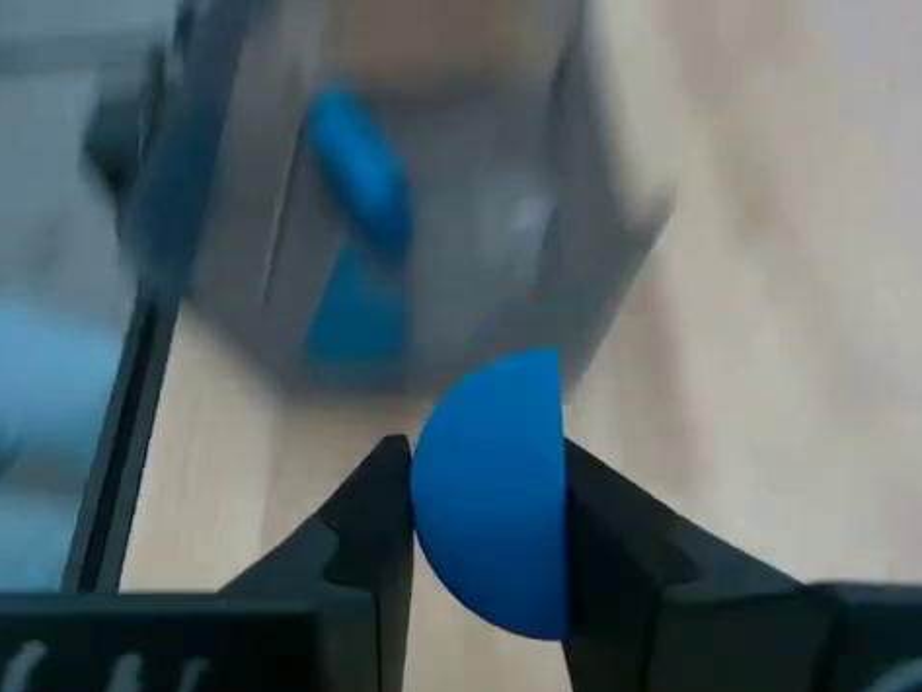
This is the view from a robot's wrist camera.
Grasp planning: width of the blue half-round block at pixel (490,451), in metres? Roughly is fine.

around 0.02 m

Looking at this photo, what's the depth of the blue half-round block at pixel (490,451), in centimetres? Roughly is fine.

around 8 cm

